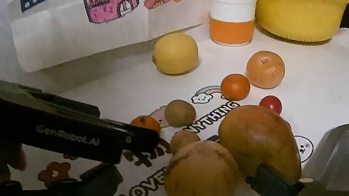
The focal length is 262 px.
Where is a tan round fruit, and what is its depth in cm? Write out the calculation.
Location: (201, 176)
Edge pixels: (169, 162), (234, 192)
Span in pixels = sqrt((234 - 169)**2 + (192 - 162)**2) = 72 px
Real span ~ 4.8 cm
Distance = focal length * real span / span in pixels = 262 * 4.8 / 72 = 17.5 cm
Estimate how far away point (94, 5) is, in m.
0.299
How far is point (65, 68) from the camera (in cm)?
31.2
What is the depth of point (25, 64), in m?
0.256
